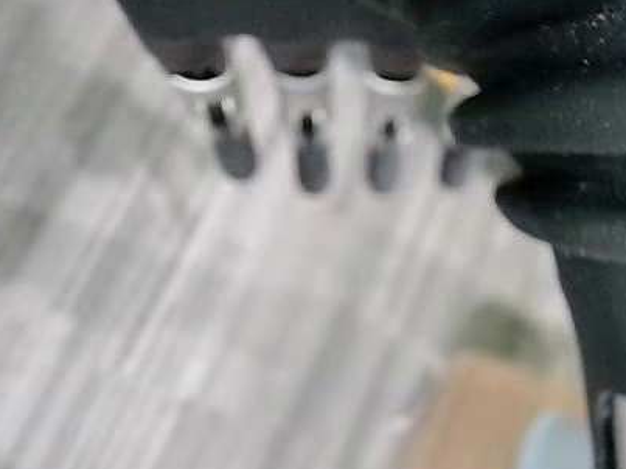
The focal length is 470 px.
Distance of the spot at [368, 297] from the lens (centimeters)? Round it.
64 cm
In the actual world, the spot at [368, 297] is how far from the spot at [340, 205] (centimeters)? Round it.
13 cm
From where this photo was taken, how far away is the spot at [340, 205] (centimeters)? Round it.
63 cm
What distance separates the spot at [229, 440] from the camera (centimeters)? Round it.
56 cm
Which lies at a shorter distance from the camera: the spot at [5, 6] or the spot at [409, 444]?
the spot at [5, 6]
